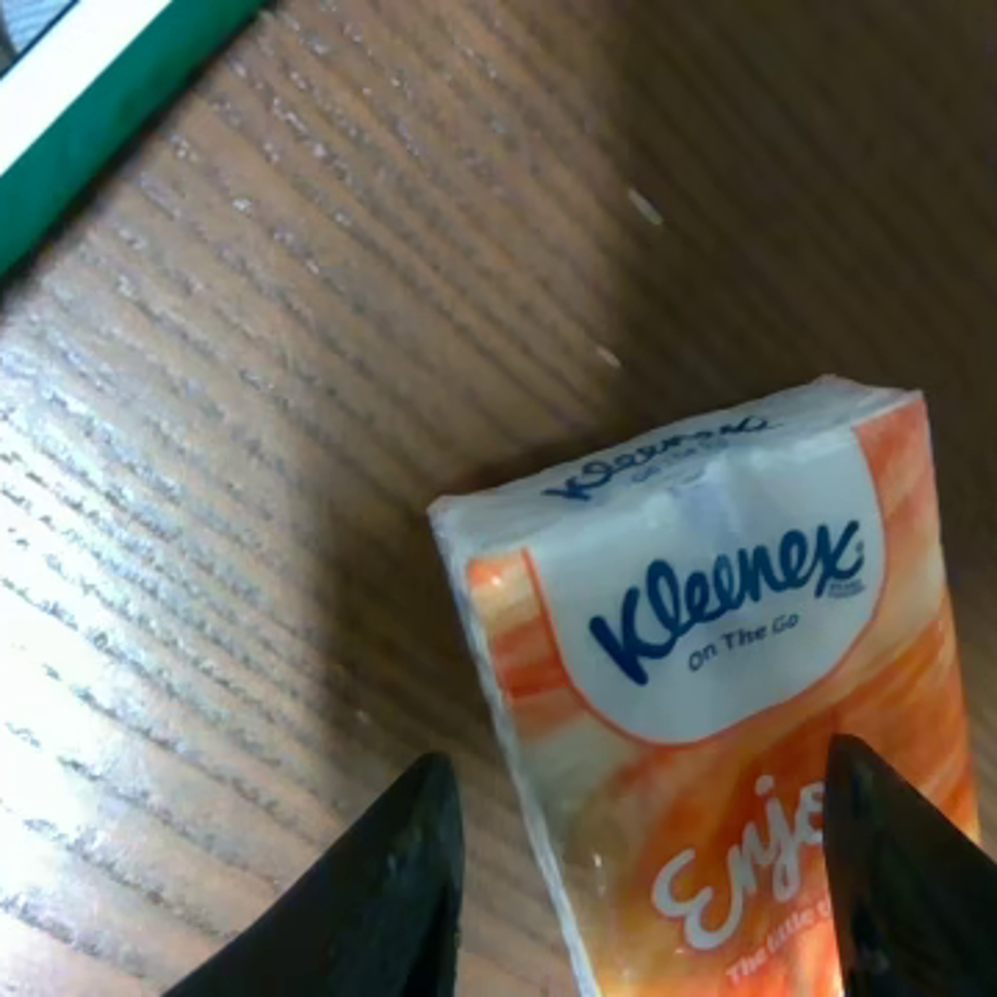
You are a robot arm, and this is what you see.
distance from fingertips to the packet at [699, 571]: 3 centimetres
